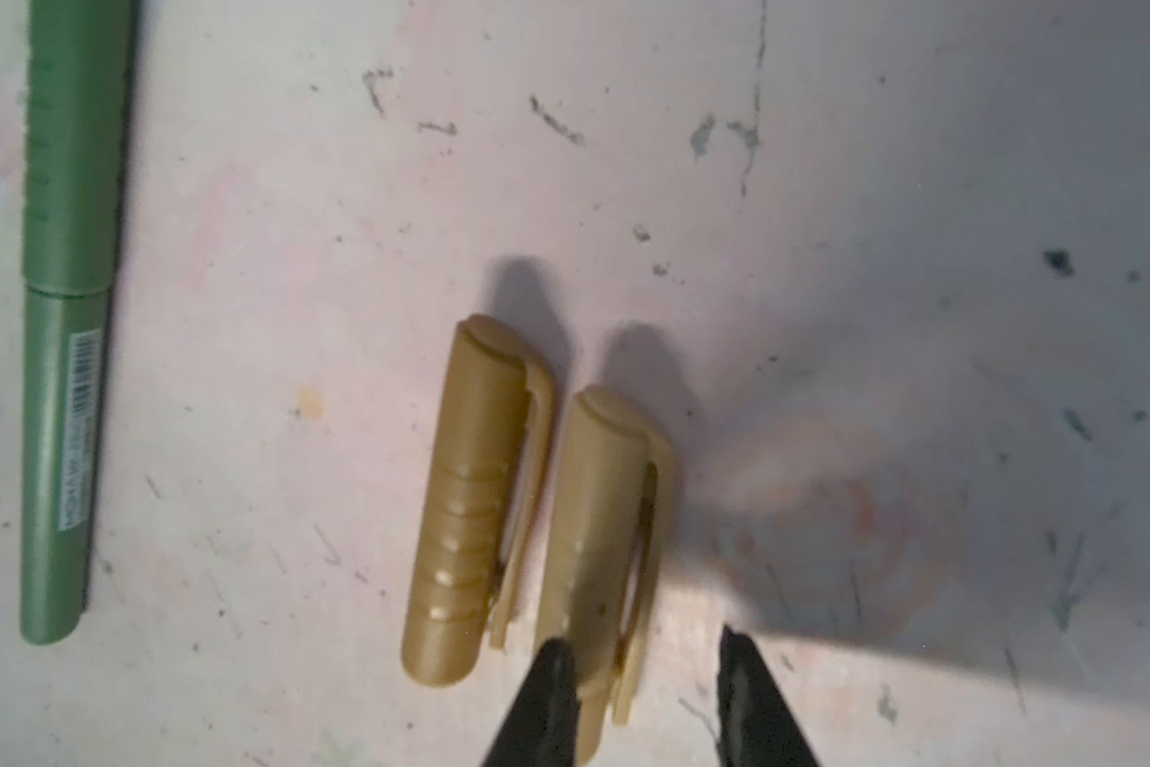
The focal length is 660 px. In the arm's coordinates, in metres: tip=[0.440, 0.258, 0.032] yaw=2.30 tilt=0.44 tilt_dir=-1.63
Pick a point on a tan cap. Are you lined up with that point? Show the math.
Tan cap: pixel (599, 513)
Where the gripper would land: (654, 620)
Error right in the image ≈ -0.005 m
Error up in the image ≈ 0.020 m
Image right, in the arm's axes = (cos(yaw), sin(yaw)) = (cos(2.30), sin(2.30)) = (-0.666, 0.746)
Image up, in the arm's axes = (-sin(yaw), cos(yaw)) = (-0.746, -0.666)
Move = error right · image right + error up · image up = -0.005 · (-0.666, 0.746) + 0.020 · (-0.746, -0.666) = (-0.012, -0.017) m
Goal = tip + move = (0.440, 0.258) + (-0.012, -0.017) = (0.428, 0.241) m
Distance to move = √((-0.012)² + (-0.017)²) = 0.021 m
Lined up (within 0.02 m)? 0.021 ≥ 0.02, so no
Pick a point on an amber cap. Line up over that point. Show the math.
Amber cap: pixel (472, 494)
Where the gripper would land: (654, 620)
Error right in the image ≈ -0.027 m
Error up in the image ≈ 0.020 m
Image right, in the arm's axes = (cos(yaw), sin(yaw)) = (cos(2.30), sin(2.30)) = (-0.666, 0.746)
Image up, in the arm's axes = (-sin(yaw), cos(yaw)) = (-0.746, -0.666)
Move = error right · image right + error up · image up = -0.027 · (-0.666, 0.746) + 0.020 · (-0.746, -0.666) = (0.003, -0.033) m
Goal = tip + move = (0.440, 0.258) + (0.003, -0.033) = (0.443, 0.225) m
Distance to move = √(0.003² + (-0.033)²) = 0.033 m
Already lined up (within 0.02 m)? 0.033 ≥ 0.02, so no
